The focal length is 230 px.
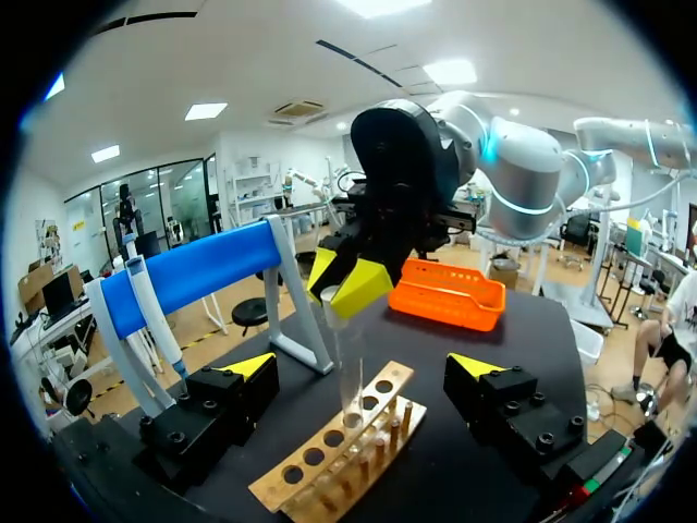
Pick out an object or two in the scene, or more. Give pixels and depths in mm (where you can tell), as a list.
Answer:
- orange tray (447,306): 474 mm
- wooden rack (346,459)
- blue stand (202,274): 237 mm
- pipette (147,311)
- clear test tube (351,365)

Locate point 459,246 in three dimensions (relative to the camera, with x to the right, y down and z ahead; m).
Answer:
(1.644, -0.418, 3.551)

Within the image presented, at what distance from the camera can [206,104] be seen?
2.043m

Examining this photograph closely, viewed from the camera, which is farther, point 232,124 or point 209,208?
point 209,208

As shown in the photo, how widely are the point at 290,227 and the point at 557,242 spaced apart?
2985 millimetres

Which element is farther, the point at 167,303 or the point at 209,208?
the point at 209,208

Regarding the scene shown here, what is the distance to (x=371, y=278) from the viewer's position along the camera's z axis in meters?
0.165

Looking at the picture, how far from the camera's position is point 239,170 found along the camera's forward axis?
387.5 cm

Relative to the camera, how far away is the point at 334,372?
0.389 m

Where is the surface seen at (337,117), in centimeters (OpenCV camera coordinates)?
(-43.8, -307.5, 382.9)

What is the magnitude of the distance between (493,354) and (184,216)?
613.5 centimetres

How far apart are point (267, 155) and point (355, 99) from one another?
7.508 feet

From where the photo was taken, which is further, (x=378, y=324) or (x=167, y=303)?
(x=378, y=324)

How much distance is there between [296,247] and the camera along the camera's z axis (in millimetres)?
4044

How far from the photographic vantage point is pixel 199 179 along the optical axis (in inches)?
171.23

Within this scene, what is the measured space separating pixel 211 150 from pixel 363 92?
3.512 metres

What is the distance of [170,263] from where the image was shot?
20.5cm

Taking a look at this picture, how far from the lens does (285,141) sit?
15.048 feet
